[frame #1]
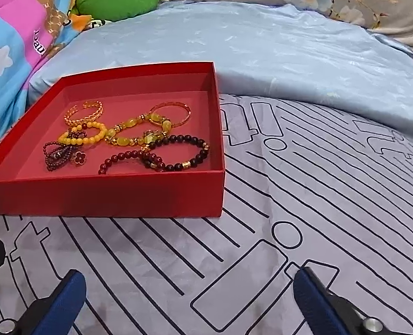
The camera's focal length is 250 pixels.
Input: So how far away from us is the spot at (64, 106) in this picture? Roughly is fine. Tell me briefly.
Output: Roughly 14 in from the viewpoint.
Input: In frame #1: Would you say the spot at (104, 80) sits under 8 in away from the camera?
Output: No
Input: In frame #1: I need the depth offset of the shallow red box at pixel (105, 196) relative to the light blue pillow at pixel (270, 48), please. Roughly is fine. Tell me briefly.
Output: Close to -11 in.
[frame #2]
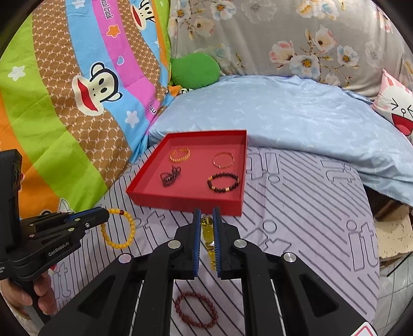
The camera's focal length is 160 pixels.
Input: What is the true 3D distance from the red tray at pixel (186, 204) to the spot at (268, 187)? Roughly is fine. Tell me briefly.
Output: 7 in
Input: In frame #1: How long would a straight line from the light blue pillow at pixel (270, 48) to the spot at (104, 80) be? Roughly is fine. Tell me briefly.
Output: About 13 in, straight-line.
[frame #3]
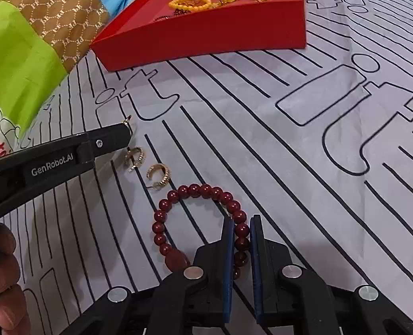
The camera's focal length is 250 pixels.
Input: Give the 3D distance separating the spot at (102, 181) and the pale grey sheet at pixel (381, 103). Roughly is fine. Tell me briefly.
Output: Somewhere around 9 in.
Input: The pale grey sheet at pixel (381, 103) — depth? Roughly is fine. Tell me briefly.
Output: Roughly 5 in.
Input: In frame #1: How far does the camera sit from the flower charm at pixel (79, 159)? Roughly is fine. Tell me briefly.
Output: Close to 10 in.
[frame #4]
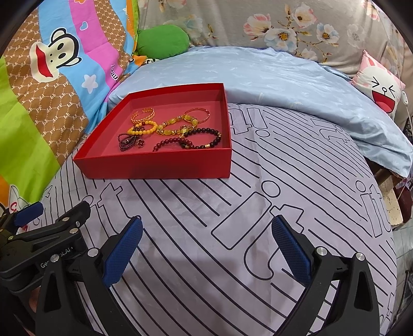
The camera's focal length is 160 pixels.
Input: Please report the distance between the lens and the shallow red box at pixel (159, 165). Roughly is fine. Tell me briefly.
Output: Estimated at 7 in.
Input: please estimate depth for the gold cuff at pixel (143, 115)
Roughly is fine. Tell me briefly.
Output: Roughly 13 in.
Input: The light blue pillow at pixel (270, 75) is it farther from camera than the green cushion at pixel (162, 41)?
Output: No
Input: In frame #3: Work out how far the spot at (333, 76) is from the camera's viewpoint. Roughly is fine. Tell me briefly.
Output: Estimated at 6 in.
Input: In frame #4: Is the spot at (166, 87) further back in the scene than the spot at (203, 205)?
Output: Yes
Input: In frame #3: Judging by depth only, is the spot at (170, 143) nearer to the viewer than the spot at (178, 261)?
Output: No
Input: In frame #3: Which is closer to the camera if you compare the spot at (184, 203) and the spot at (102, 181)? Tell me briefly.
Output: Going with the spot at (184, 203).
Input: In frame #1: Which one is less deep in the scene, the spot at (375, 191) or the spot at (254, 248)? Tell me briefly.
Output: Should be the spot at (254, 248).
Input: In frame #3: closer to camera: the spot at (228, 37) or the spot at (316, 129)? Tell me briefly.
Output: The spot at (316, 129), by the look of it.
